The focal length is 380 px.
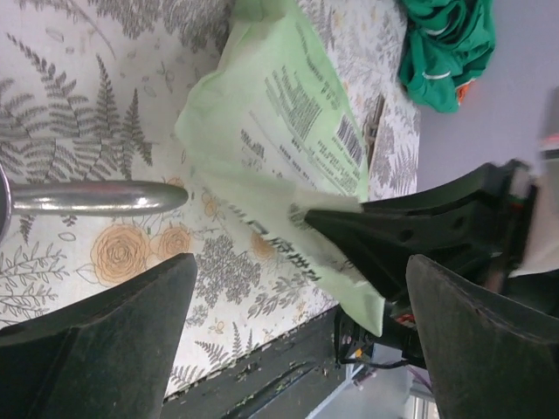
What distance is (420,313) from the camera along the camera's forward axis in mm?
129

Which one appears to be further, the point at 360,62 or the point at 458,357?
the point at 360,62

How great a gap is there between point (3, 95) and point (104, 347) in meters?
0.17

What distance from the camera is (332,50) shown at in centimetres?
44.0

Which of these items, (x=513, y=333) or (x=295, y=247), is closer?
(x=513, y=333)

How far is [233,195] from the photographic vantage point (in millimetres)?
240

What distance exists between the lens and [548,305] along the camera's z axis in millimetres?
177

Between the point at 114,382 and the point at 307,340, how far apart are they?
37.5cm

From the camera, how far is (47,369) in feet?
0.22

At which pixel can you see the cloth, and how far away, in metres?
[100,87], 0.229 metres

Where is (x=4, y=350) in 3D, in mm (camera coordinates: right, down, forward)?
(-41, 21, 59)

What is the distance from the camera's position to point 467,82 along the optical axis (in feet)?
2.36

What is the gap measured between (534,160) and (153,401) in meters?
0.80

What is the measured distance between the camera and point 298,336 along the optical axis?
0.42 m

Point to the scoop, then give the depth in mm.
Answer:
[79, 198], 185 mm

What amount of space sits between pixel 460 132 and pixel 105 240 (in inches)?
29.07

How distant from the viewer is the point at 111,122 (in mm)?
236

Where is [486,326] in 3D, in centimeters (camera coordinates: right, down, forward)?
(4.7, 2.7, 8.2)

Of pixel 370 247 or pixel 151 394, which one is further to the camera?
pixel 370 247
